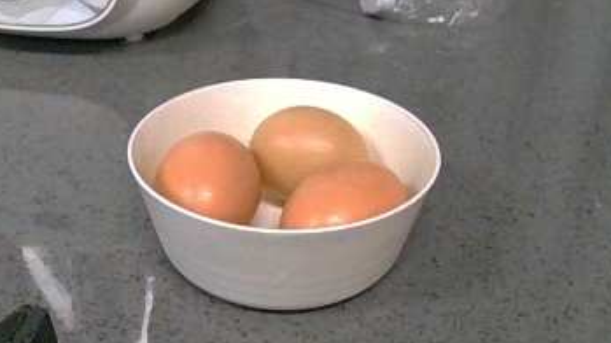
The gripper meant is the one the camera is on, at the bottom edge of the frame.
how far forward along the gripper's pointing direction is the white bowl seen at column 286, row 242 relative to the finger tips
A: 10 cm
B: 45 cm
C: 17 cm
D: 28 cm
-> A
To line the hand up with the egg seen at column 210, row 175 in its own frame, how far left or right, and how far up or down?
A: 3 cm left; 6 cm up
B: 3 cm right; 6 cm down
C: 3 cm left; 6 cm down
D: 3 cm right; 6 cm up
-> C
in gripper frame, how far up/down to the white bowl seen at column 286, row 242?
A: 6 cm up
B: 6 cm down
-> B
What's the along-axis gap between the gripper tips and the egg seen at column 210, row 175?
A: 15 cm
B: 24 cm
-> A
